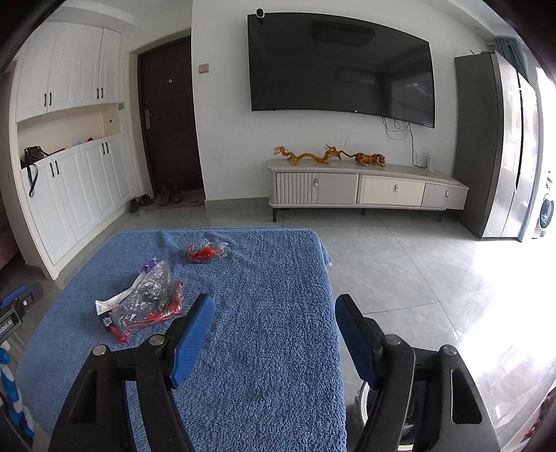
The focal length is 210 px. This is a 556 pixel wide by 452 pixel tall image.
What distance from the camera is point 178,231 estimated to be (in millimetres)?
523

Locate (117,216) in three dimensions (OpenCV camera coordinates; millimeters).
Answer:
(-1741, -287, 1885)

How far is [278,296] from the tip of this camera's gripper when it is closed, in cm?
20.7

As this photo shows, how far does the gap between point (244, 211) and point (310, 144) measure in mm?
757

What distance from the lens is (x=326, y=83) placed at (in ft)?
3.976

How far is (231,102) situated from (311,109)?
603 mm

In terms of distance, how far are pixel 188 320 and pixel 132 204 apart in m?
2.526

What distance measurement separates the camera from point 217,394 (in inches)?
7.68

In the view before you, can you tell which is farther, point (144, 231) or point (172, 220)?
point (172, 220)

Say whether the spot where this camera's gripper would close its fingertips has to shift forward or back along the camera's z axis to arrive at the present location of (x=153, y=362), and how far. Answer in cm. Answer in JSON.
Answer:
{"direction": "back", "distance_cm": 6.9}

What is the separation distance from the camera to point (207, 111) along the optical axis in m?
1.399

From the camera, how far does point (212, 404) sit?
7.21 inches

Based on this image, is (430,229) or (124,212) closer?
(430,229)

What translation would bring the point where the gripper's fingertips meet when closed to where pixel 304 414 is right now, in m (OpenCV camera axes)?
(0.030, 0.148, 0.044)

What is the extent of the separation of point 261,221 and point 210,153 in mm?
720

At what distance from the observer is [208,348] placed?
25.2 cm

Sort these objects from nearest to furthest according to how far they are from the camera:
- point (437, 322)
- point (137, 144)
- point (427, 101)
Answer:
point (437, 322), point (427, 101), point (137, 144)

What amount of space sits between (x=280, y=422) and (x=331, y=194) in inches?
56.73

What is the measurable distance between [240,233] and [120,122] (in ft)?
8.097

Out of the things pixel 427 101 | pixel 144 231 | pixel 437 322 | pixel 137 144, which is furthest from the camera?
pixel 137 144

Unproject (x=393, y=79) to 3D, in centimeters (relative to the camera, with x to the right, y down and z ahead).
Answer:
(93.2, -128.2, 112.0)

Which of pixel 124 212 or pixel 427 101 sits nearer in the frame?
pixel 427 101

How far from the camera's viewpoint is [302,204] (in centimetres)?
149.1

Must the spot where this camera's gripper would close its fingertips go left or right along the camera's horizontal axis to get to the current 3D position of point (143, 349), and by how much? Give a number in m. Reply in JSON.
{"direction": "left", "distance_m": 0.053}

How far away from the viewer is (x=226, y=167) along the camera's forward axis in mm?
1644

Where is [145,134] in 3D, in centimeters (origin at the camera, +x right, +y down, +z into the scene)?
(-156.1, -129.2, 198.9)

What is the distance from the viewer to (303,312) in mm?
300
